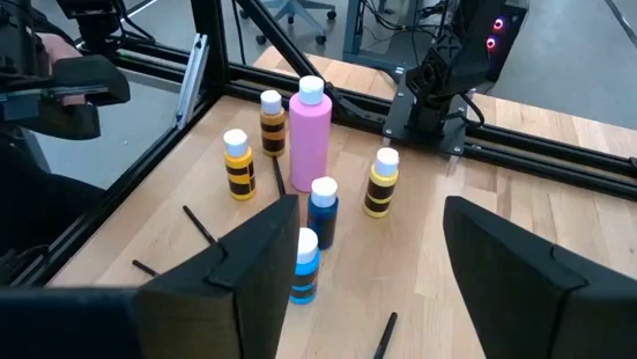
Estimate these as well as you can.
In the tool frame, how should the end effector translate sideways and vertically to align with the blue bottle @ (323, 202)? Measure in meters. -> Move 0.029 m left and 0.137 m down.
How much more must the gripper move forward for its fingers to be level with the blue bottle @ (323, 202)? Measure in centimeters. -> 25.4 cm along the approach axis.
